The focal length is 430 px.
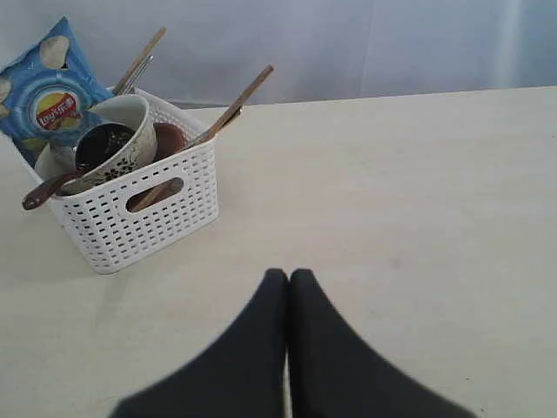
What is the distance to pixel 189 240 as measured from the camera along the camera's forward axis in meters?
0.395

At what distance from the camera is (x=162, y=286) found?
351mm

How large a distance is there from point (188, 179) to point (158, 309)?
0.117m

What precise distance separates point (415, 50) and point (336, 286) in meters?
0.668

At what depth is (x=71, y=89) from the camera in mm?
451

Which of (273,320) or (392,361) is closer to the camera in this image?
(273,320)

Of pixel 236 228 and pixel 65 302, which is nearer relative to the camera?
pixel 65 302

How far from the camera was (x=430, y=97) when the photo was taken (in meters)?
0.624

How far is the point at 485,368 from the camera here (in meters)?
0.274

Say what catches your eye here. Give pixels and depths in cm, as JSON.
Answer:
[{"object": "basket", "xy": [105, 230], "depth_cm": 35.5}]

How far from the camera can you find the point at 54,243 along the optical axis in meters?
0.409

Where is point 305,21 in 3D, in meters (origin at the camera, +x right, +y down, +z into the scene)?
(0.054, -0.332, 0.837)

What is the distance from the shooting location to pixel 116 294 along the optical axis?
347mm

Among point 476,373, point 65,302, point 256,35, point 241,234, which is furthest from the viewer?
point 256,35

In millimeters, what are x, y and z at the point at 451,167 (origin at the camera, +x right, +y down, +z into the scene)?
(188, -27, 468)

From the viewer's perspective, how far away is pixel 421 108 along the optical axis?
0.595 meters

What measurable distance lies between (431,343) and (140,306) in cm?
21.5

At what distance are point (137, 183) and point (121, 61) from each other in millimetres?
648
